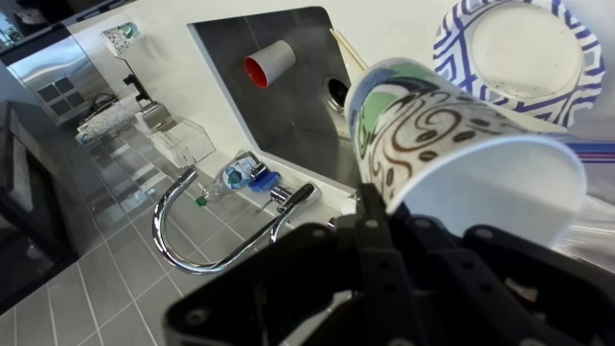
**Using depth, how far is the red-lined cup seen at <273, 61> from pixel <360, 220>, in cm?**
Approximately 87.5 cm.

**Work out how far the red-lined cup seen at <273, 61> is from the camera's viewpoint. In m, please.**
Approximately 0.946 m.

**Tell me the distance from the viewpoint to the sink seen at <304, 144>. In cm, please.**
Approximately 114.8 cm.

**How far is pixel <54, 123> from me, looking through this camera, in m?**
Approximately 2.836 m.

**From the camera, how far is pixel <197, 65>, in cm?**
Approximately 108.5 cm.

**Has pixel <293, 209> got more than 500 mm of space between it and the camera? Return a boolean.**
True

